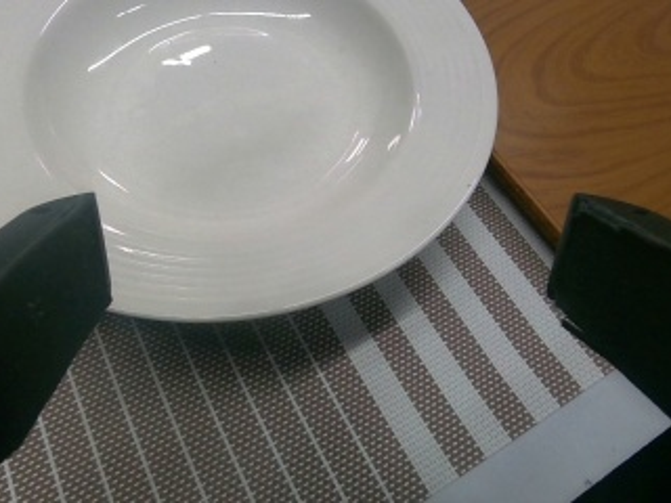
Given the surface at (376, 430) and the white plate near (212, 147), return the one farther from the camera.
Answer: the white plate near (212, 147)
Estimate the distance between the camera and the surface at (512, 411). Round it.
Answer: 16 cm
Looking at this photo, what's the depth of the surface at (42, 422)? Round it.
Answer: 14 cm
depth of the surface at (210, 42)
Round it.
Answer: 21 cm
